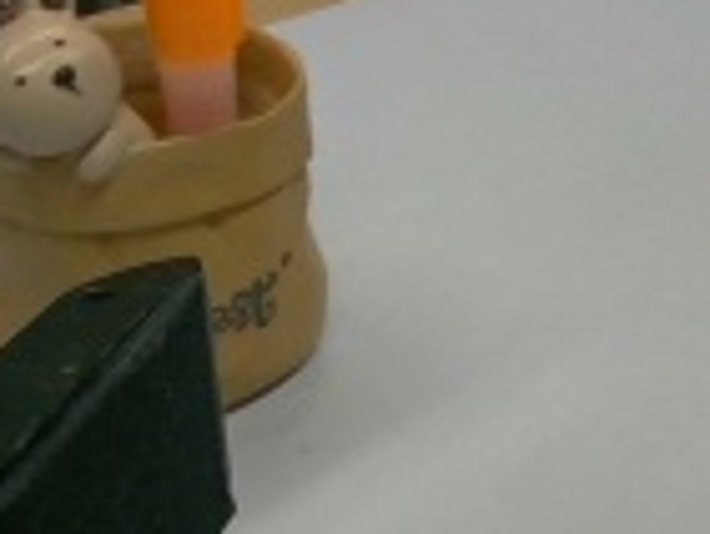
With the point at (62, 103) set to zero depth, the point at (652, 355) sits at 7.8 centimeters.
Of the point at (571, 183) and the point at (32, 193), the lower depth value goes to the point at (32, 193).
Relative to the point at (163, 390), the point at (642, 153) is further back by 30.1 centimeters.
Judging by eye, the point at (22, 506) is 7.4 centimeters from the camera.
As the crow flies, the point at (32, 193) to the point at (642, 153) is 23.2 centimeters.
